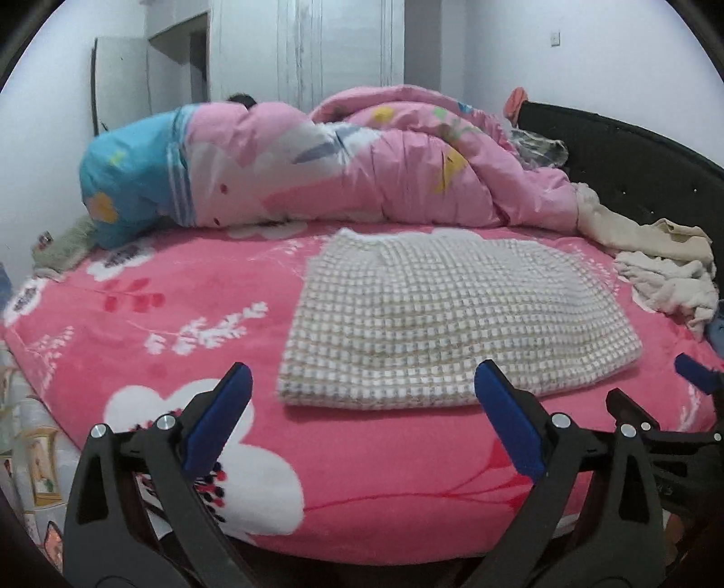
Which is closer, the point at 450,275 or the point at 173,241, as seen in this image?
the point at 450,275

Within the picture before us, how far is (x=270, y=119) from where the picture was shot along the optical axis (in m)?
0.47

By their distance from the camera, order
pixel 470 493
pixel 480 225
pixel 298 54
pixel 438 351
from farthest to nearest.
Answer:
pixel 298 54 → pixel 480 225 → pixel 438 351 → pixel 470 493

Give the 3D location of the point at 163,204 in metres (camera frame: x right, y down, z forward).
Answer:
(-0.498, -0.215, 0.539)

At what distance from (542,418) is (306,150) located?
549mm

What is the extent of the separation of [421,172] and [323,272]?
0.34 meters

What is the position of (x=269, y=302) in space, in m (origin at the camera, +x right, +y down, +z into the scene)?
(-0.133, 0.017, 0.378)

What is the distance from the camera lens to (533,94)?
3.646ft

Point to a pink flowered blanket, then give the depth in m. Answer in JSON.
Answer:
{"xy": [159, 317], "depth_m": 0.349}

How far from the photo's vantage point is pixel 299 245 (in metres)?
0.53

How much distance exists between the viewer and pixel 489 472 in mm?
196

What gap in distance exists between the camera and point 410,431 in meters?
0.23

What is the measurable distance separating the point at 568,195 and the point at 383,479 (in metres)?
0.78

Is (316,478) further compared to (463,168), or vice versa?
(463,168)

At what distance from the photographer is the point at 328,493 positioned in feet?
0.62

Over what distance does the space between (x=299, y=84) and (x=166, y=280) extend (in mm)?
2088

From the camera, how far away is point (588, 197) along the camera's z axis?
0.69 metres

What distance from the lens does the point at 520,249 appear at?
411mm
